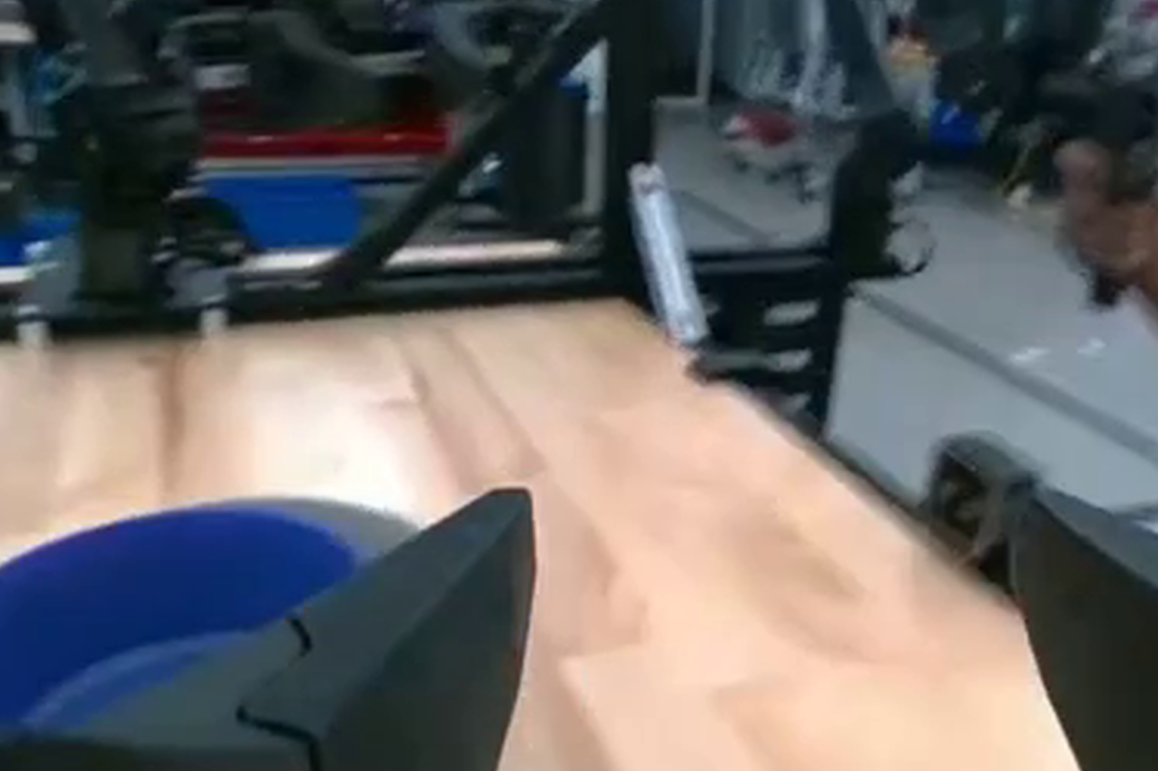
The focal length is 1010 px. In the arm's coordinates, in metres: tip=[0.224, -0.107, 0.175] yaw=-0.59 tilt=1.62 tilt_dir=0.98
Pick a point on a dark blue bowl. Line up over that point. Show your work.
Dark blue bowl: at (125, 614)
Spot straight below the gripper: below the picture
Gap right in the picture ≈ -0.180 m
Gap up in the picture ≈ 0.182 m
Picture right, in the arm's axes = (cos(yaw), sin(yaw)) = (cos(-0.59), sin(-0.59)) = (0.831, -0.556)
Picture up, in the arm's axes = (-sin(yaw), cos(yaw)) = (0.556, 0.831)
Move = gap right × picture right + gap up × picture up = -0.180 × (0.831, -0.556) + 0.182 × (0.556, 0.831) = (-0.048, 0.251) m
Target = tip + move = (0.224, -0.107) + (-0.048, 0.251) = (0.176, 0.144) m
Length of the move = √((-0.048)² + 0.251²) = 0.256 m
Lined up before moving (within 0.02 m)? 0.256 ≥ 0.02, so no
